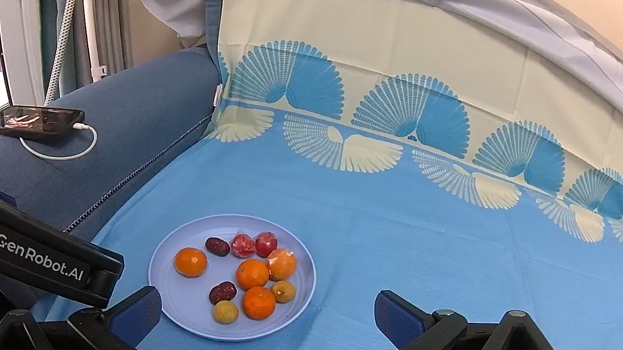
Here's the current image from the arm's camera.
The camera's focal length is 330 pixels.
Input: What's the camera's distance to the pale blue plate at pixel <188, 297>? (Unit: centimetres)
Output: ~35.9cm.
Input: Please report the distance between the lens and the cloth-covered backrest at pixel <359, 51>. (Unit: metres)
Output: ~0.616m.
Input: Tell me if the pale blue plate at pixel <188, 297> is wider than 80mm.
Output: Yes.
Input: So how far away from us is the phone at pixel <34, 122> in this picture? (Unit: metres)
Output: ~0.344m.
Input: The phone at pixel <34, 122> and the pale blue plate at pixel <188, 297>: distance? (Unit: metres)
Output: ~0.308m.
